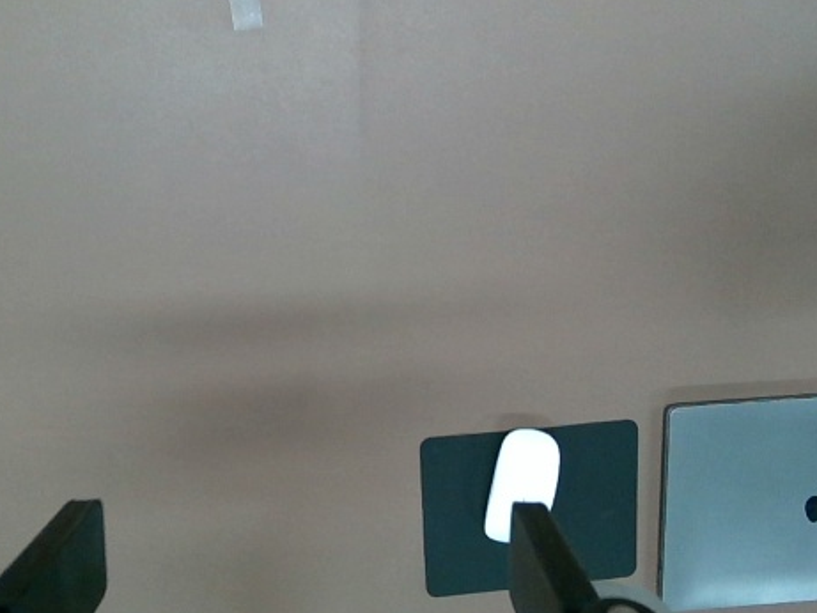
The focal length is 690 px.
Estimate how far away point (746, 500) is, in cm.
66.1
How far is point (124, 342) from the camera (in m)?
0.599
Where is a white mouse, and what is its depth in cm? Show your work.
Pixel: (525, 466)
Opposite edges: (492, 480), (553, 493)
Apparent size = sqrt((553 - 492)^2 + (493 - 480)^2) = 62 px
Physical size: about 5.9 cm
Distance from the camera = focal length * physical size / apparent size = 690 * 5.9 / 62 = 65.7 cm
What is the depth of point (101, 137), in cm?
57.1
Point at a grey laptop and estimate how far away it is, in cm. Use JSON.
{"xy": [789, 489], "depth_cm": 66.2}
